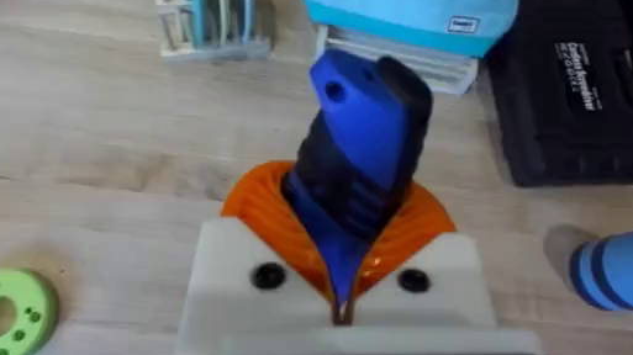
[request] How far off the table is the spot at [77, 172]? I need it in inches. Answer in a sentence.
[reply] It's 0.0 inches up.
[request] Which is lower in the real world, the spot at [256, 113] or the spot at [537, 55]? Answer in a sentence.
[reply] It's the spot at [256, 113].
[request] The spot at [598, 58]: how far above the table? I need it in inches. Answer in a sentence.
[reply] It's 2.4 inches up.
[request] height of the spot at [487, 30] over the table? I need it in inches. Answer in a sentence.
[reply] Its height is 3.5 inches.
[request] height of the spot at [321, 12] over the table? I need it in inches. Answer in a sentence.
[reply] Its height is 2.7 inches.
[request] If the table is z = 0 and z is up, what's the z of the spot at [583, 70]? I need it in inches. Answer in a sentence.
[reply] It's 2.4 inches up.
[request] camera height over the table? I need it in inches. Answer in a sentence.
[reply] The camera is at 19.0 inches.
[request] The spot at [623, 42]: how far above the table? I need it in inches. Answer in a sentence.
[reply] Its height is 2.4 inches.
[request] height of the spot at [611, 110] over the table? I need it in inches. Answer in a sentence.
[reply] It's 2.4 inches up.
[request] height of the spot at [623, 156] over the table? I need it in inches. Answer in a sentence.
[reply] Its height is 2.4 inches.
